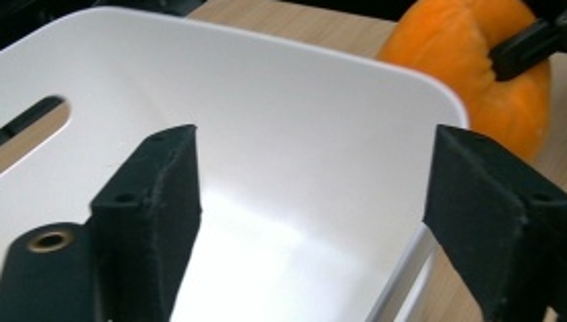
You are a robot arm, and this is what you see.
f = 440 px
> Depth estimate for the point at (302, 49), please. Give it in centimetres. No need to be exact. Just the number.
23
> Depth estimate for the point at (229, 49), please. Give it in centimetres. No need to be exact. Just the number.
26
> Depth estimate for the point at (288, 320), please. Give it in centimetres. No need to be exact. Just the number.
27
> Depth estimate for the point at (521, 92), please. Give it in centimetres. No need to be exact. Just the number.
26
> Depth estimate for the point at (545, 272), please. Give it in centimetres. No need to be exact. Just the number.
8
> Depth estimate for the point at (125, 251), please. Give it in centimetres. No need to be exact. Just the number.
8
